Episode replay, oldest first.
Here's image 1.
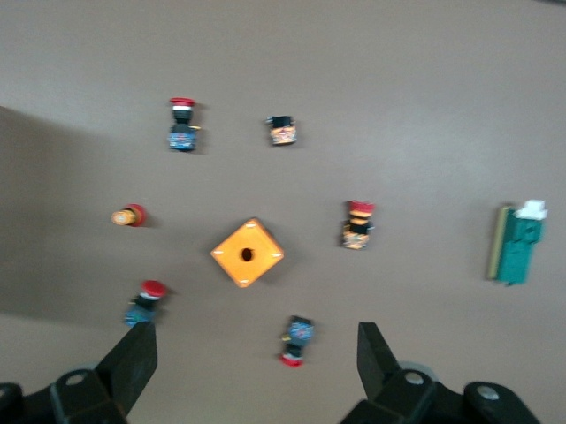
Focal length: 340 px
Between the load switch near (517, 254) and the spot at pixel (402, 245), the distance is 0.175 m.
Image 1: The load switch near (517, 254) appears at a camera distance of 0.535 m.
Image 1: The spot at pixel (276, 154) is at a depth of 0.553 m.
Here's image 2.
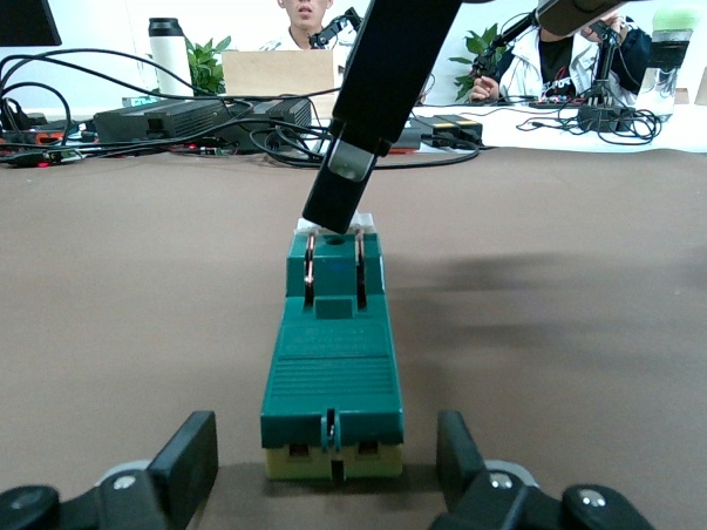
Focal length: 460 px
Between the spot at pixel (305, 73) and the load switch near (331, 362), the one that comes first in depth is the load switch near (331, 362).
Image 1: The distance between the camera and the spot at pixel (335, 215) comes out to 0.563 m.
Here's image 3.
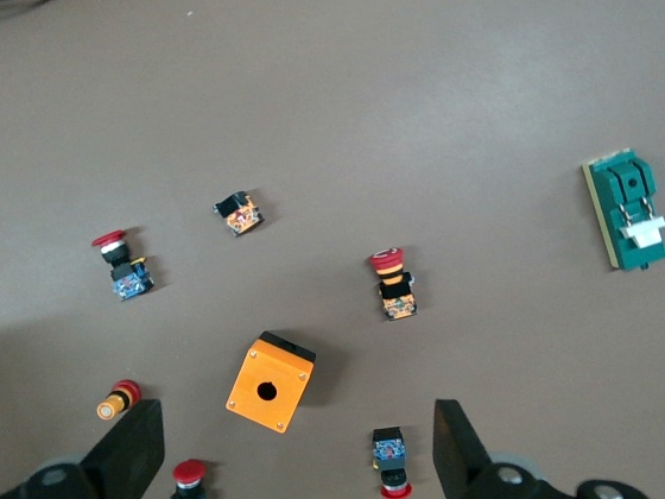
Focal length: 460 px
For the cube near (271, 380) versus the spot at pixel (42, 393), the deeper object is the spot at pixel (42, 393).
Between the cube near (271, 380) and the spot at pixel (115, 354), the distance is 0.223 m.
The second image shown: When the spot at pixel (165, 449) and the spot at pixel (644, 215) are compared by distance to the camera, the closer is the spot at pixel (165, 449).
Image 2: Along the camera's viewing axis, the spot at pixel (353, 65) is 0.177 m out.
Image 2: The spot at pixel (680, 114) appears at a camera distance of 1.029 m.
